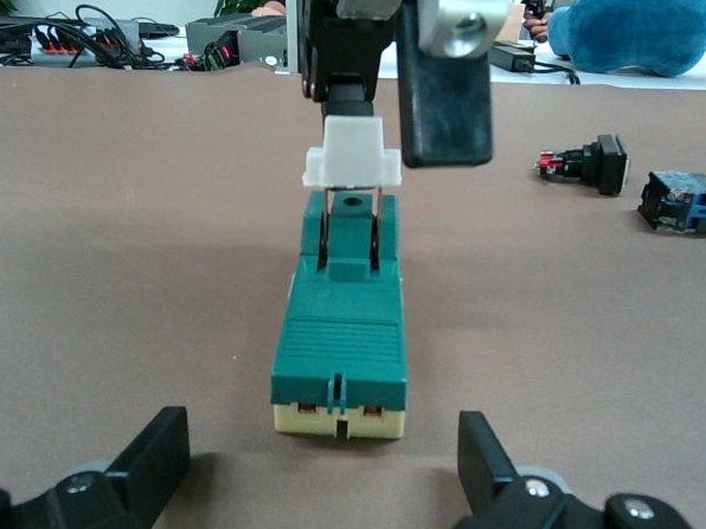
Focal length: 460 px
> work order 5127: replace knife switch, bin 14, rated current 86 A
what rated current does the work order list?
86 A
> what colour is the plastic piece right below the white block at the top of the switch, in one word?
green
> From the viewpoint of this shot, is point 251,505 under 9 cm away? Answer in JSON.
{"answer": false}
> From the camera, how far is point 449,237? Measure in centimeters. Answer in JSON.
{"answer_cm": 28.0}
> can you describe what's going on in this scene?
a green and cream switch-like device with a white block at its top sits in the middle of a brown work surface, with a robot arm or tool right above it. black gripper fingers poke in at the bottom corners, and two small dark components lie off to the right. cables, some grey equipment and a blue plush-looking object are in the background.
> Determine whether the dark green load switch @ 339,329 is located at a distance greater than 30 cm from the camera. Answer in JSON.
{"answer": false}
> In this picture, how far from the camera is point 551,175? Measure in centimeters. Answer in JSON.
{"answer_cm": 36.3}
